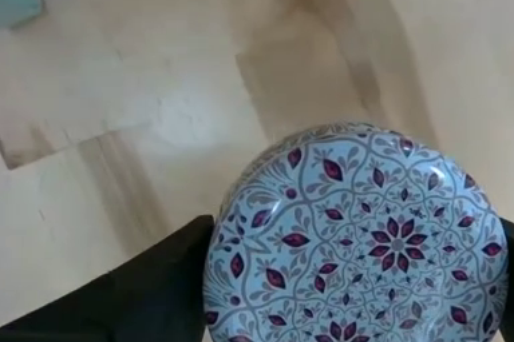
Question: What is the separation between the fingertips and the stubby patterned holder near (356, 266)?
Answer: 2.5 cm

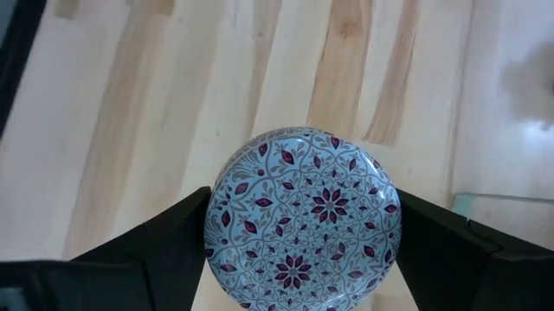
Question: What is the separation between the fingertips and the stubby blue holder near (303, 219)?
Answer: 2.6 cm

